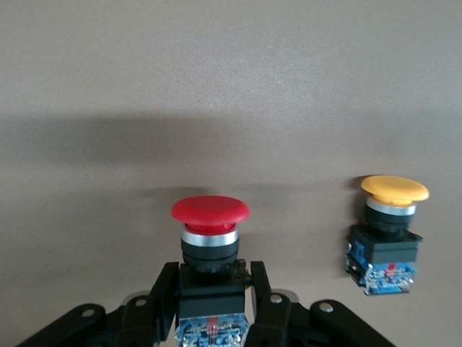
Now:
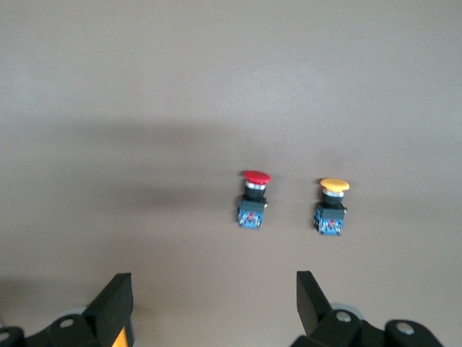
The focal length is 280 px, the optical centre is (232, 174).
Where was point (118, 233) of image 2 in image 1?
out of view
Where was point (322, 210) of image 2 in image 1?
[370, 244]
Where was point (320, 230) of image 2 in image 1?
[369, 286]
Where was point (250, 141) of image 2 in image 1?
[206, 106]
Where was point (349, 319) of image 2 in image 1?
on the gripper
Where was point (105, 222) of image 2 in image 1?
out of view
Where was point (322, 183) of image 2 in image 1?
[366, 186]
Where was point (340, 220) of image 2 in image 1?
[408, 264]
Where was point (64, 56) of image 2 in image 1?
out of view
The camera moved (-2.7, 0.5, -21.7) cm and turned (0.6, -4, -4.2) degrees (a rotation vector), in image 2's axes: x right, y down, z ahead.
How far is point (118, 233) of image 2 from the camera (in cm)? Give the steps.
Same point in image 1: out of view, so can't triangulate
Depth by eye ≈ 41.9 cm
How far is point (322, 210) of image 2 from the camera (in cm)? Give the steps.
Same point in image 1: (370, 244)
Lens distortion: small
With the camera's turn undone = (370, 244) rotated by (-0.6, 4, 4.2) degrees = (390, 261)
Disparity in x = 390 - 322 = 68 px
Pixels from centre = 390 - 232 = 158 px
Depth = (focal length × move right - pixels from centre × move ahead) / disparity = (280 × (-2.7) - 158 × (-21.7)) / 68 = (-756 - (-3428.6)) / 68 = 2672.6 / 68 = 39.3 cm
